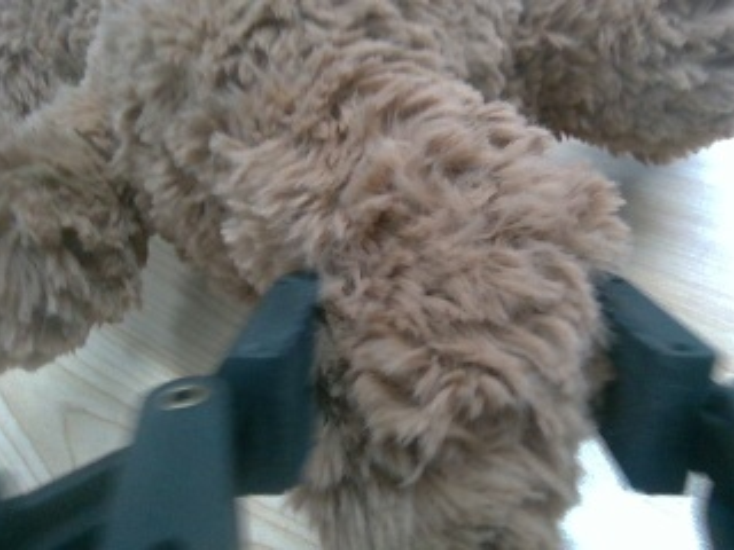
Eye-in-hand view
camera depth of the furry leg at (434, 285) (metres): 0.08
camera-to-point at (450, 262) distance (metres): 0.08
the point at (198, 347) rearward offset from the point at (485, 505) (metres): 0.11
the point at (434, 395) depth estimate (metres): 0.07
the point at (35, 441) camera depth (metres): 0.17
